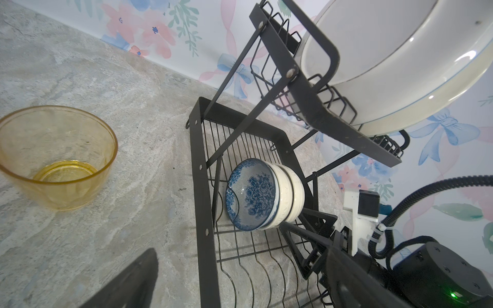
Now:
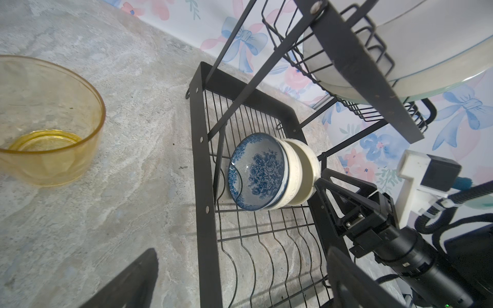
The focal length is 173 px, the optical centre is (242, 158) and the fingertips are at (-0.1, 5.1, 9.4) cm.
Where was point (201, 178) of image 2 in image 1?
[201, 202]
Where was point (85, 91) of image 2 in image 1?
[101, 129]
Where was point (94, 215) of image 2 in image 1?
[102, 236]
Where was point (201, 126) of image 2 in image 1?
[200, 155]
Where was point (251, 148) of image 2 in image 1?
[246, 172]
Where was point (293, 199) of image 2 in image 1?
[286, 218]
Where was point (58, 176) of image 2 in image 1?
[74, 202]
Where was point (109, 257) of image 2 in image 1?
[114, 274]
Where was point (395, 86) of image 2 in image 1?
[361, 128]
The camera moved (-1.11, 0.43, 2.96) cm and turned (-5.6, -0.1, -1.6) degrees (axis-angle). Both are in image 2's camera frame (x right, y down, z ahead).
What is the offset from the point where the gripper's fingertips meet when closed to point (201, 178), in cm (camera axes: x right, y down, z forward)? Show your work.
In image 1: (201, 202)
Lens distortion: small
With the camera's turn undone = (201, 202) rotated by (5.6, 0.1, 1.6) degrees = (201, 183)
Shift in y = 183 - 178 = 5 px, too small to triangulate
Estimated depth ≈ 23.3 cm
Right of the camera = (x - centre x) * depth / focal length = (201 - 242) * 23.3 / 173 = -5.5 cm
Down from the camera = (y - centre y) * depth / focal length = (178 - 158) * 23.3 / 173 = 2.7 cm
From the fingertips = (right, down, depth) - fingertips = (-5.5, 2.7, 23.3) - (-0.1, 5.1, 9.4) = (-5.4, -2.4, 13.9) cm
Is that point where the fingertips would close? no
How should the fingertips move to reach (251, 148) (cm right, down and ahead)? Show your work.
In image 1: (246, 172)
Lens distortion: small
With the camera's turn undone = (246, 172) rotated by (5.6, 0.1, 1.6) degrees = (246, 155)
Shift in y = 155 - 148 = 7 px, too small to triangulate
Estimated depth ≈ 30.7 cm
Right of the camera ≈ 1.6 cm
Down from the camera ≈ -1.5 cm
From the fingertips = (right, down, depth) - fingertips = (1.6, -1.5, 30.7) - (-0.1, 5.1, 9.4) = (1.7, -6.6, 21.3) cm
Is that point where the fingertips would close? no
